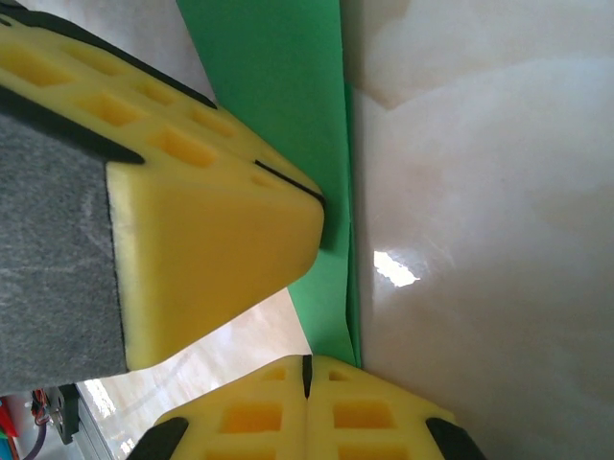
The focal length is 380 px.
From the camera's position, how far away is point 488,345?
0.211 ft

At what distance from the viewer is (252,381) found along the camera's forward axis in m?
0.08

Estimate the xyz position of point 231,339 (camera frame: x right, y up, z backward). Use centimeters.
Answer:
(-2.4, -3.4, -12.1)

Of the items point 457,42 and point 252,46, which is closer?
point 457,42

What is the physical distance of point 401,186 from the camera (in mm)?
70

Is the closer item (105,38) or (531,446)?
(531,446)

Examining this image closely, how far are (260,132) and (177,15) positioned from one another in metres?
0.05

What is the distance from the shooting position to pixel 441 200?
6.6 cm

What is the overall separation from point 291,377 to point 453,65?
6.6cm

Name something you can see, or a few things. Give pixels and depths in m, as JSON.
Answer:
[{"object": "paper", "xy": [288, 96], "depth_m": 0.081}]

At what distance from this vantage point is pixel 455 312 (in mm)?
68

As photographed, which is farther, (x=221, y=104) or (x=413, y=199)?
(x=221, y=104)

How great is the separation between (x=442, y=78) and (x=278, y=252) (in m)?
0.04

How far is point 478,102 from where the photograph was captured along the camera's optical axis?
59 mm

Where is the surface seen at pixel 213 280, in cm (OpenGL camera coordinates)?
(-1.5, -0.7, -5.9)

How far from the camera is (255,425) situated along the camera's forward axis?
0.07 m

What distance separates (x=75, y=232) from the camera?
0.05 meters
